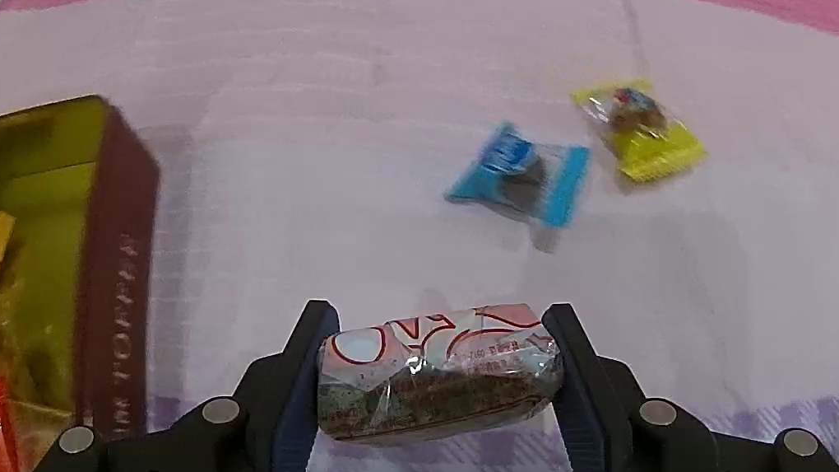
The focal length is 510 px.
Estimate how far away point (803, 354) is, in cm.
17.8
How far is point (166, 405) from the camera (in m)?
0.166
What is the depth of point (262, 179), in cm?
21.9
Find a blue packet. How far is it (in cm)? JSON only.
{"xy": [515, 172], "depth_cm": 21.4}
